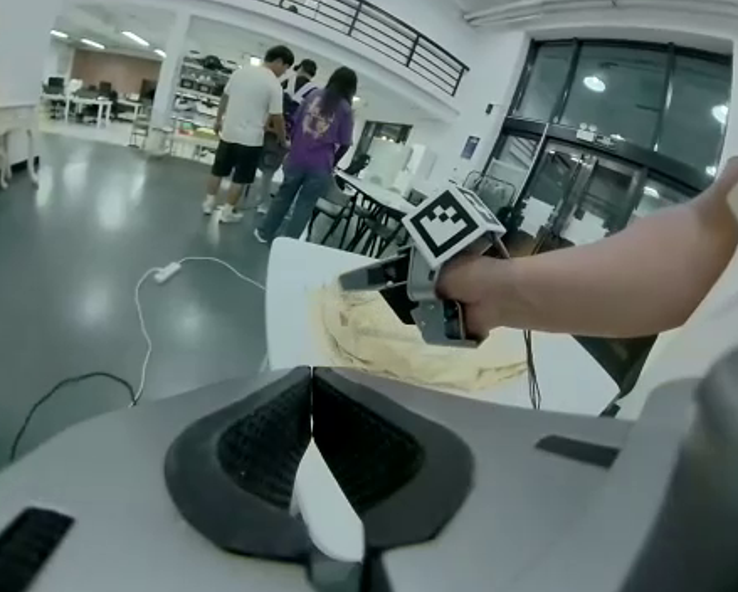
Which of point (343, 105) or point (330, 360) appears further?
point (343, 105)

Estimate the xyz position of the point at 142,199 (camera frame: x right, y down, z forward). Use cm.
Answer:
(-215.4, -85.4, 170.4)

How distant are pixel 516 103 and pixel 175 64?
6127mm

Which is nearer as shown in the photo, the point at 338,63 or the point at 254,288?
the point at 254,288

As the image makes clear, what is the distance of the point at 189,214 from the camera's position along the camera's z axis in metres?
1.901

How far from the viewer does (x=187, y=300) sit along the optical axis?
1.215 metres

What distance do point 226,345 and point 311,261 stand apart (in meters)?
0.880

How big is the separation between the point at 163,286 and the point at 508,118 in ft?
18.916

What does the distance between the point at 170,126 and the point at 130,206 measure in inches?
96.68

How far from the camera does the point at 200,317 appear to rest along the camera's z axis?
1.186 metres

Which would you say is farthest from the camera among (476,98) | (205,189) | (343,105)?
(476,98)

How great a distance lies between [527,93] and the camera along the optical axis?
3719 mm

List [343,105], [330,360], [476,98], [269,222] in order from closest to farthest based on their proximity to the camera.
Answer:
[330,360], [343,105], [269,222], [476,98]

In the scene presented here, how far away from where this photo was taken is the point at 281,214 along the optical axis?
6.471 feet

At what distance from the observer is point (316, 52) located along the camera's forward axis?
9.722 ft

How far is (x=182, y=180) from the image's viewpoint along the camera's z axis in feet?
8.066

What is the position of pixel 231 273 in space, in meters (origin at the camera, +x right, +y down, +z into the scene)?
(-0.946, -0.132, 1.591)

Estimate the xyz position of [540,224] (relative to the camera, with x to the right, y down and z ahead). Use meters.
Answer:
(2.764, -1.001, 3.732)

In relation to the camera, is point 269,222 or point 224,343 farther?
point 269,222

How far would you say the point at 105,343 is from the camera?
760 millimetres

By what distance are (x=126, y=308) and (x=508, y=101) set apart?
610.7cm

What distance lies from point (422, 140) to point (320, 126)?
193.51 inches

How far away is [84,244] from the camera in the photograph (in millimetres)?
990
